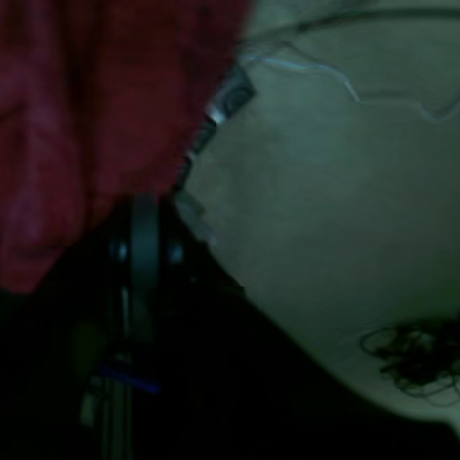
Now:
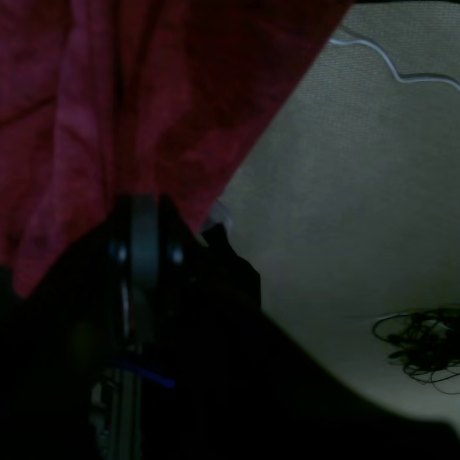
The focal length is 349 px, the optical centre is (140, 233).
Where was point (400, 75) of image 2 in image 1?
[359, 96]
